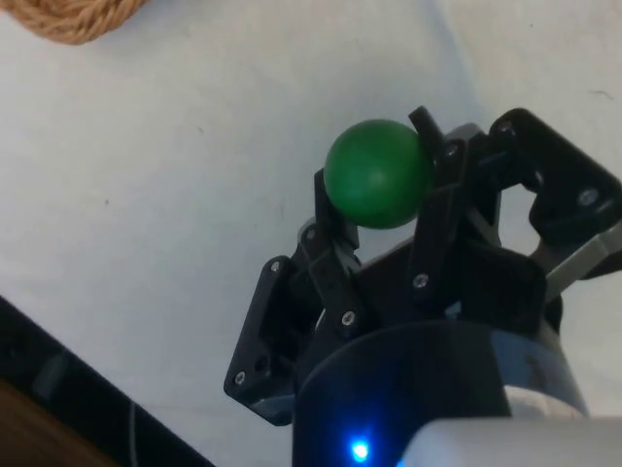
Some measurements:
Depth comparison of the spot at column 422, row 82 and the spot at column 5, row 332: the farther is the spot at column 5, row 332.
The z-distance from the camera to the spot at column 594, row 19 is thirty-three centimetres.
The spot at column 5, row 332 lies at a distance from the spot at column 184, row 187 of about thirty-eight centimetres.
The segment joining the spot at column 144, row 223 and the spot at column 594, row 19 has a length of thirty-five centimetres.
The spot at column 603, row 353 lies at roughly fifty-two centimetres from the camera.
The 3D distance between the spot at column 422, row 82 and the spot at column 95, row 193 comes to twenty-six centimetres.
